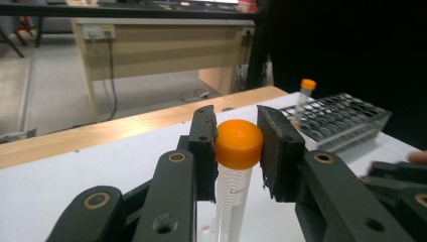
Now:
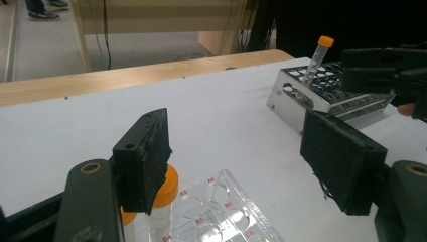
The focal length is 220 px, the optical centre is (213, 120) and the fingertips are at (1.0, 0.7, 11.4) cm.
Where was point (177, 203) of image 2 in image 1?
out of view
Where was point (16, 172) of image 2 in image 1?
[33, 228]
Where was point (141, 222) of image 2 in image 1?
out of view
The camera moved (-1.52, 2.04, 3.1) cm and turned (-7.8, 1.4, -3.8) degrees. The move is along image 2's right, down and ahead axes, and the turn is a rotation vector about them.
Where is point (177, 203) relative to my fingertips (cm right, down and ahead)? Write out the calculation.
Match in image 1: out of view, so can't triangulate
Estimated depth ≈ 15.7 cm
Right of the camera = (x − centre x) × depth ÷ focal length = (177 − 213) × 15.7 ÷ 220 = -2.6 cm
Down from the camera = (y − centre y) × depth ÷ focal length = (203 − 120) × 15.7 ÷ 220 = 5.9 cm
From the fingertips = (right, down, depth) − fingertips = (-2.6, 5.9, 15.7) − (1.0, 0.7, 11.4) = (-3.6, 5.2, 4.3) cm
Would closing now pinch that exact spot? no
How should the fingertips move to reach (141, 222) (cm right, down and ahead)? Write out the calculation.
Match in image 1: out of view, so can't triangulate
Estimated depth ≈ 14.3 cm
Right of the camera = (x − centre x) × depth ÷ focal length = (141 − 213) × 14.3 ÷ 220 = -4.7 cm
Down from the camera = (y − centre y) × depth ÷ focal length = (222 − 120) × 14.3 ÷ 220 = 6.6 cm
From the fingertips = (right, down, depth) − fingertips = (-4.7, 6.6, 14.3) − (1.0, 0.7, 11.4) = (-5.7, 5.9, 2.9) cm
Would closing now pinch that exact spot? no
